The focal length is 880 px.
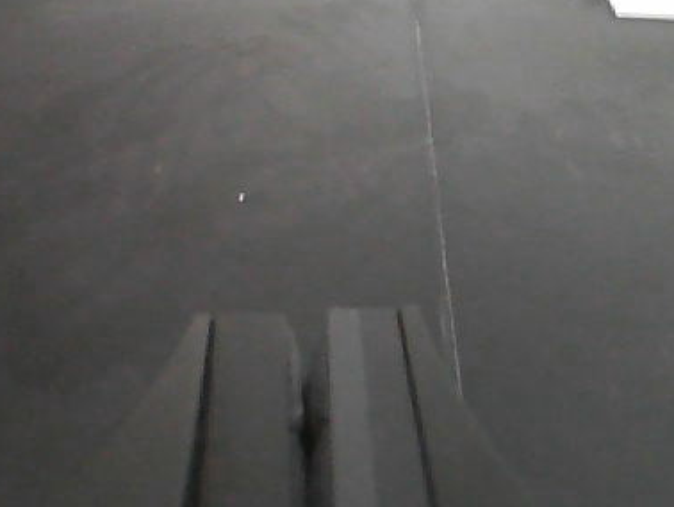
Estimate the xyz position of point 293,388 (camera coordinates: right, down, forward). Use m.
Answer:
(-0.005, 0.014, 0.098)

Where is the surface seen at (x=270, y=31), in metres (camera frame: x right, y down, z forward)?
(-0.043, -0.145, 0.564)

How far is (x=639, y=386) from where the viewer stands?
1.092 feet

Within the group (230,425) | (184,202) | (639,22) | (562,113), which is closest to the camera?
(230,425)

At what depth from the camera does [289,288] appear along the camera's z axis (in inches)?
14.36

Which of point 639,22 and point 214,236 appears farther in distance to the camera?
point 639,22

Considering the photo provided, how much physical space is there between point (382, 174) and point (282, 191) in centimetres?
5.2

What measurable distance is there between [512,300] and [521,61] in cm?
22.7

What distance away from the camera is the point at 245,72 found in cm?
51.5

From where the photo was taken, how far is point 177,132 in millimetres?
457

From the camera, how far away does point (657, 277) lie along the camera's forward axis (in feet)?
1.257

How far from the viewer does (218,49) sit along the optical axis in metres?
0.539

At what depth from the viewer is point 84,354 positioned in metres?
0.330

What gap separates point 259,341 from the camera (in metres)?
0.105

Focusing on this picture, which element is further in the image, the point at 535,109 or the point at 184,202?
the point at 535,109

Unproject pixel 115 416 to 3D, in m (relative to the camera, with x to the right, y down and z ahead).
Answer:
(-0.076, 0.055, 0.307)

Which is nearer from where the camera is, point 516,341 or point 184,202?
point 516,341

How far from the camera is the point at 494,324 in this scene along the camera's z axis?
1.161 ft

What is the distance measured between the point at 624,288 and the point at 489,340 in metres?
0.069

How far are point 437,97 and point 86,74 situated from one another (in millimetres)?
205

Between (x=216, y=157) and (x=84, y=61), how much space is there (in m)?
0.138

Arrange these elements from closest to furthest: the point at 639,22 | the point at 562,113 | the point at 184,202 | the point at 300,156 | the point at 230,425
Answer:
the point at 230,425, the point at 184,202, the point at 300,156, the point at 562,113, the point at 639,22

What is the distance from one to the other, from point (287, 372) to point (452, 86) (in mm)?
432
